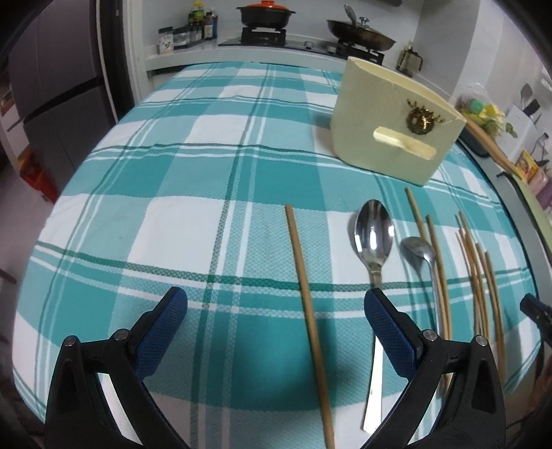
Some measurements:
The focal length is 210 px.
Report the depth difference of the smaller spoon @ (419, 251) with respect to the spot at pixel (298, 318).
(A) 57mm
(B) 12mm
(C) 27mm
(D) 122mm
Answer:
(C) 27mm
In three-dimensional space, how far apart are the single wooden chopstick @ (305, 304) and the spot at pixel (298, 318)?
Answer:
12mm
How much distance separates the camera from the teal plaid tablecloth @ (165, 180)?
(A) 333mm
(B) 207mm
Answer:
(B) 207mm
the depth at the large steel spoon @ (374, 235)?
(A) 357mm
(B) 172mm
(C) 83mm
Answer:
(B) 172mm
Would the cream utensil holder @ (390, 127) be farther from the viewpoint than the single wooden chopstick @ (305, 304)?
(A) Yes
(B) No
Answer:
(A) Yes
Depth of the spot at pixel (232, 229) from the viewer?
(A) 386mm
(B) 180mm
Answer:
(B) 180mm
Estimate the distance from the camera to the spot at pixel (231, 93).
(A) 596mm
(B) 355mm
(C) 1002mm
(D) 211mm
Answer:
(B) 355mm
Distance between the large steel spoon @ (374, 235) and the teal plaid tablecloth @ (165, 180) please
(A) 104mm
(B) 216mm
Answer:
(B) 216mm
